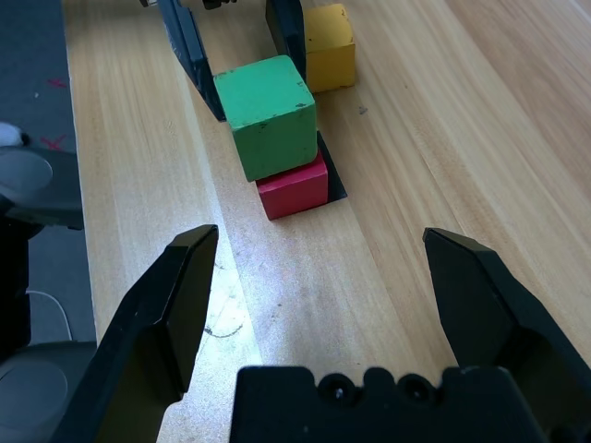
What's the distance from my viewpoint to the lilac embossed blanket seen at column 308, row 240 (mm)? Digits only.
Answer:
Not in view.
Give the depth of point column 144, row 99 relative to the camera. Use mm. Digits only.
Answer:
286
